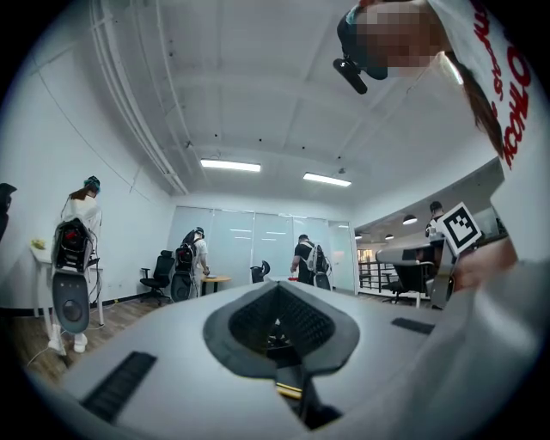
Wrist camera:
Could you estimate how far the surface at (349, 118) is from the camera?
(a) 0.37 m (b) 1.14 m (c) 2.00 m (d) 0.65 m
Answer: (c) 2.00 m
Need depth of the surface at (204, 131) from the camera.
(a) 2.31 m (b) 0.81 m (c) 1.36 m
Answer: (a) 2.31 m
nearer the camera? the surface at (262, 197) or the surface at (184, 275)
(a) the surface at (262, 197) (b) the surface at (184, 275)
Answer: (b) the surface at (184, 275)
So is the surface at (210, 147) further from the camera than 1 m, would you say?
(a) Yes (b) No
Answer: (a) Yes
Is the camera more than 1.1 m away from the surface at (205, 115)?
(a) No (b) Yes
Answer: (b) Yes
